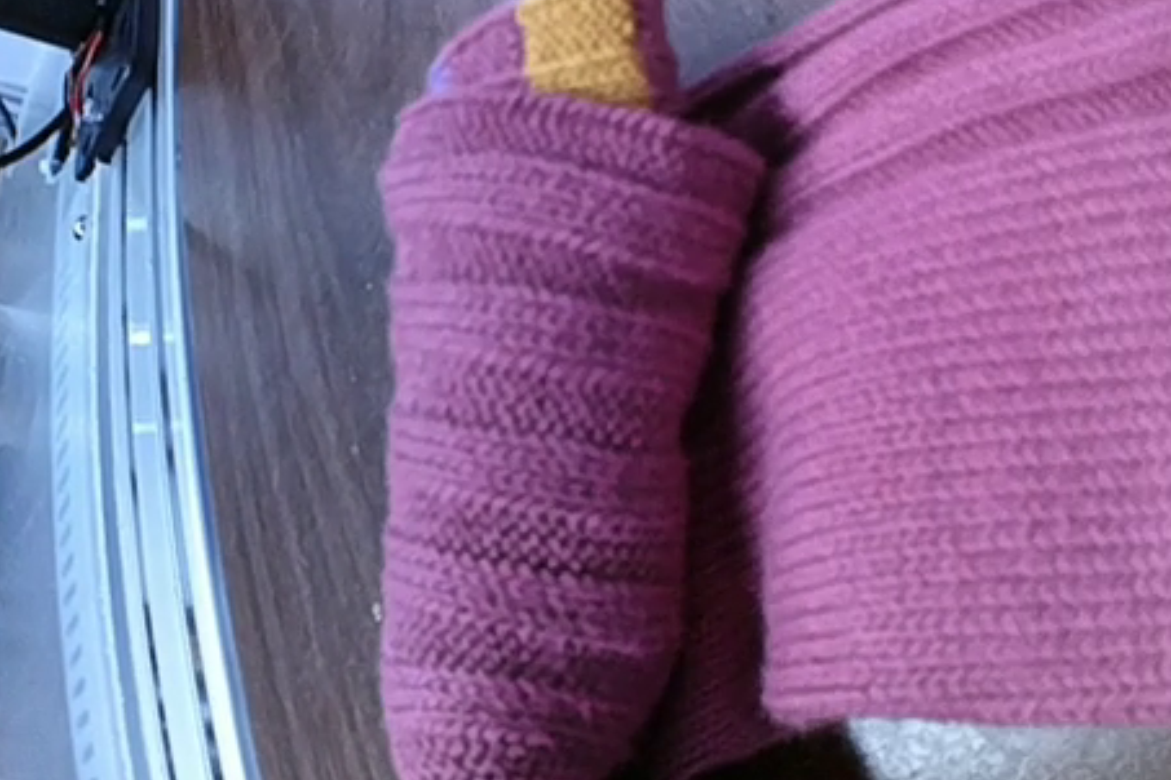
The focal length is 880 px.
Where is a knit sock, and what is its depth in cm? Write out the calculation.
Location: (569, 238)
Opposite edges: (391, 435), (686, 487)
Span in pixels = √((686 - 391)² + (487 - 435)²) = 300 px
Physical span ≈ 2.8 cm
Depth = focal length · physical span / span in pixels = 880 · 2.8 / 300 = 8.2 cm
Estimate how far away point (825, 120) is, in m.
0.08
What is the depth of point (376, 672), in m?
0.13
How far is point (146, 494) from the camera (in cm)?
22.1
